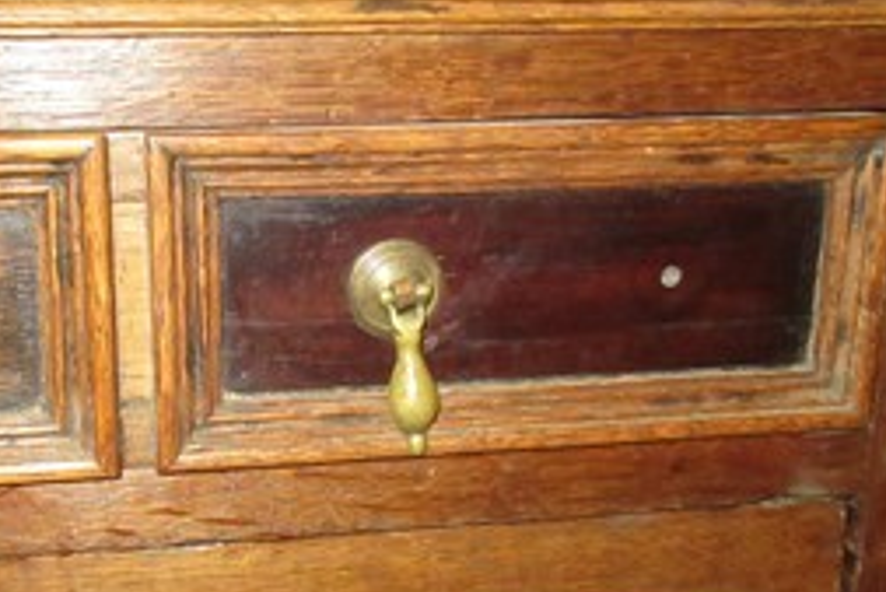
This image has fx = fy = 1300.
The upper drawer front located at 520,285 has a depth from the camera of 46.0 cm.
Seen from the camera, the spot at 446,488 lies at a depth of 47.5 cm.
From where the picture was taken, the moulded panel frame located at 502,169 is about 44.3 cm away.
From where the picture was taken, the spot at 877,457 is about 49.0 cm away.
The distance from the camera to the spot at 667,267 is 46.2 cm.
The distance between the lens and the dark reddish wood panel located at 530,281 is 45.9 cm.
